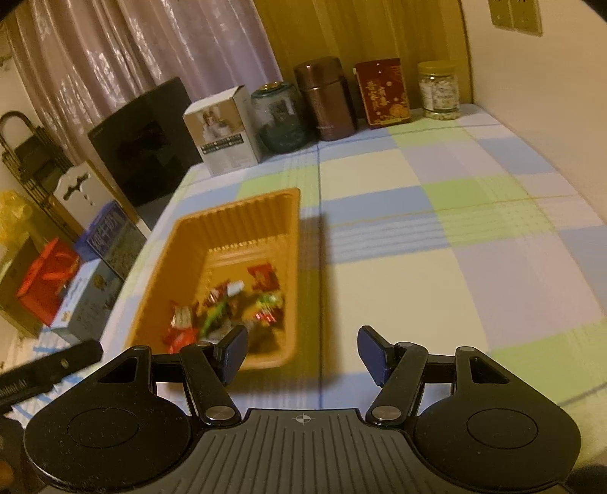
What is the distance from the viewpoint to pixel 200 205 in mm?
599

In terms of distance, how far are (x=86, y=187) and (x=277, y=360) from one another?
1536 millimetres

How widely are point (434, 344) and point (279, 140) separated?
0.558 metres

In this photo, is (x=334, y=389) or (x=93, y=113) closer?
(x=334, y=389)

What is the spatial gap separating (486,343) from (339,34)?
695 mm

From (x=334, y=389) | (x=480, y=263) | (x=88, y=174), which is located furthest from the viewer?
(x=88, y=174)

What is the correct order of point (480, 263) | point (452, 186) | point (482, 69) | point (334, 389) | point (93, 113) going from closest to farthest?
point (334, 389) < point (480, 263) < point (452, 186) < point (482, 69) < point (93, 113)

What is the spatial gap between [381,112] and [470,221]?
0.379m

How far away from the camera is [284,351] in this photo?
230 mm

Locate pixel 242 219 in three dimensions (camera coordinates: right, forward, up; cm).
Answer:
(-9.2, 43.4, 6.8)

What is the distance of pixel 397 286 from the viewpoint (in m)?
0.315

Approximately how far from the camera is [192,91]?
1329 mm

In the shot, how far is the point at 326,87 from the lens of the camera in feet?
1.778

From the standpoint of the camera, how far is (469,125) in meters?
0.522

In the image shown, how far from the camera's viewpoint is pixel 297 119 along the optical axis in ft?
1.978

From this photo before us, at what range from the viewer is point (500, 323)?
0.782ft

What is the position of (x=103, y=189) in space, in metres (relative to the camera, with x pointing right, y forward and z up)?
(-1.106, 1.262, 0.409)

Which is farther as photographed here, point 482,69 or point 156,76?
point 156,76

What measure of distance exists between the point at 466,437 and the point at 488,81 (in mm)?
783

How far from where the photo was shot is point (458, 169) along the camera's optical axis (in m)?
0.427

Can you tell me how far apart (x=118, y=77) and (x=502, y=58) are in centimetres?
185.3

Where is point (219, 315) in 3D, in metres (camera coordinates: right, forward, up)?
(-0.099, 0.326, -0.063)
